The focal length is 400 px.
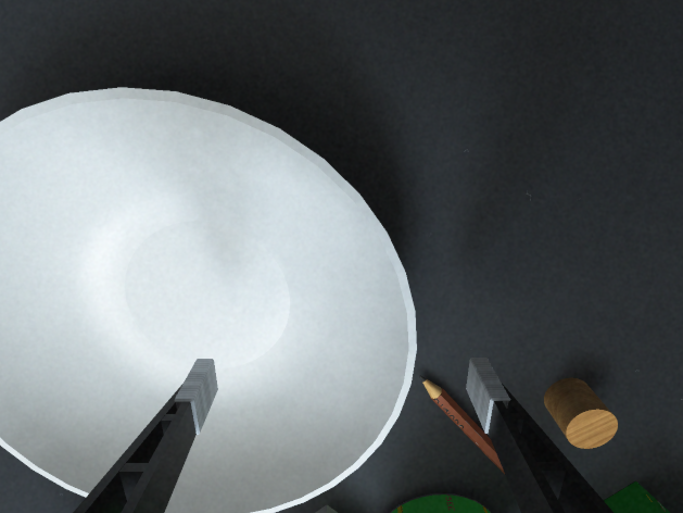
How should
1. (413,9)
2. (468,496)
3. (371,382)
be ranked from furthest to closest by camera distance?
(468,496) → (371,382) → (413,9)

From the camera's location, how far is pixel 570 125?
0.167 metres

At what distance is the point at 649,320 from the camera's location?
19.9 centimetres

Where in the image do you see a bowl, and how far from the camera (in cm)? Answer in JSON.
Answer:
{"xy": [178, 277], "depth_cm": 18.7}

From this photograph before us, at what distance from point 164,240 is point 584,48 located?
190mm

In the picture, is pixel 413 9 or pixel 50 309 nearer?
pixel 413 9

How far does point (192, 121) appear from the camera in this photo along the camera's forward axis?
13.2 cm

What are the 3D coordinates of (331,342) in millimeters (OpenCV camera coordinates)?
(-5, 41, 190)

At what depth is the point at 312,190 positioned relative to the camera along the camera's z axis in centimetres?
14.8

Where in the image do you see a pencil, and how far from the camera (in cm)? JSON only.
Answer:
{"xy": [462, 421], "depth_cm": 21.2}

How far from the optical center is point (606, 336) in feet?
0.664

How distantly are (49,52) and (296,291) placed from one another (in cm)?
13.8

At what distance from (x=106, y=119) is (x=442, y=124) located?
124 millimetres

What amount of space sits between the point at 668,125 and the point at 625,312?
0.286 feet

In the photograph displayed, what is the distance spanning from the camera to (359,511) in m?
0.247

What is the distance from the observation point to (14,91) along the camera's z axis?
0.533 ft

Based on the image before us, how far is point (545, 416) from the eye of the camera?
0.724 feet

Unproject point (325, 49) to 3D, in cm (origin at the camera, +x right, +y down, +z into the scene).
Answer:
(-0.7, -8.0, 15.7)

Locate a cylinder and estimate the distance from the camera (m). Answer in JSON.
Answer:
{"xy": [580, 413], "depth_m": 0.191}

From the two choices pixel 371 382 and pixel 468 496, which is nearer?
pixel 371 382
